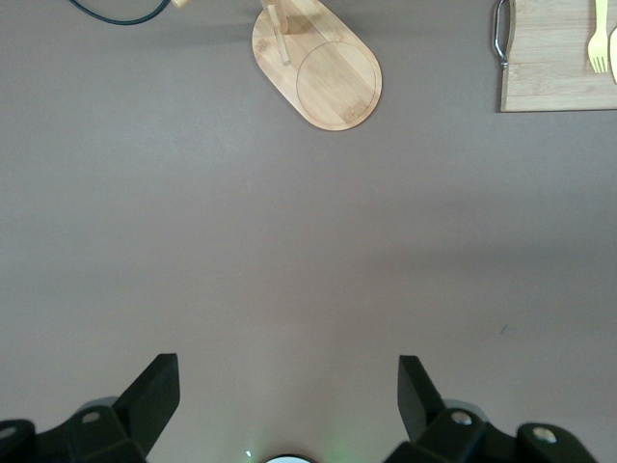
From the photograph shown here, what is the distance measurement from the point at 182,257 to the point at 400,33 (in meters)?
0.494

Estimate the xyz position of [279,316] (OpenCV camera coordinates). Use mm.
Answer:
(-56, 140, 648)

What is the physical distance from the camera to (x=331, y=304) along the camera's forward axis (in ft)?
2.099

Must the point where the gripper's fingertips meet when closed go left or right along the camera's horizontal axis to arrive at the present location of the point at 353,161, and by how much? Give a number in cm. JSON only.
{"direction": "right", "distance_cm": 7.6}

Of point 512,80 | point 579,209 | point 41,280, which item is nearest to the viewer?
point 512,80

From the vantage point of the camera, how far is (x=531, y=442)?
9.4 centimetres

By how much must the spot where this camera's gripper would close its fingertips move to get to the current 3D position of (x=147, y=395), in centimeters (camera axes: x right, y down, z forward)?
(-4.4, -1.0, -4.2)

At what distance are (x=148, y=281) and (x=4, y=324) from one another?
288 millimetres

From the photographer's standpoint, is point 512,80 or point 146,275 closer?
point 512,80

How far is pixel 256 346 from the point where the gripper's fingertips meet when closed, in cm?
52.1

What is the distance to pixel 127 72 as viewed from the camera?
57.8 centimetres

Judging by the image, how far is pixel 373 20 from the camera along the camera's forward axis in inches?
21.67

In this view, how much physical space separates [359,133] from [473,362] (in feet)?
1.444

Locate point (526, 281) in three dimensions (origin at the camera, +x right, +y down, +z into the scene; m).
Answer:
(0.359, 0.076, 0.619)

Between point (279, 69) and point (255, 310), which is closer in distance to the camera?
point (279, 69)

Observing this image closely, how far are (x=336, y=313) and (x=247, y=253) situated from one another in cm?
18.5

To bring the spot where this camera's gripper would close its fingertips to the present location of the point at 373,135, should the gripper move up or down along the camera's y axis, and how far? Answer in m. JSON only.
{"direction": "up", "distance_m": 0.219}

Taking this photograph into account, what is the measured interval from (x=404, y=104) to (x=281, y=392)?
0.533m

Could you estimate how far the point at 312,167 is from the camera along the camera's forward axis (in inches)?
23.47

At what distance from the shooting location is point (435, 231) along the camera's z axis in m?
0.609

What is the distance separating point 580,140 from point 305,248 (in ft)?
1.514

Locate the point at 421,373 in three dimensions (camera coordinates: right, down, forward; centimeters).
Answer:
(4.0, 5.0, 13.4)

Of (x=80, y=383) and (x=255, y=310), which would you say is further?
(x=80, y=383)

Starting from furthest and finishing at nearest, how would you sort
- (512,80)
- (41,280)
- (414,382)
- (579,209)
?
1. (41,280)
2. (579,209)
3. (512,80)
4. (414,382)

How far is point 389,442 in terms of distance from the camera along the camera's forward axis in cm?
68.9

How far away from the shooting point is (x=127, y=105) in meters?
0.588

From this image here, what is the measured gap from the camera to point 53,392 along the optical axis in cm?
69.5
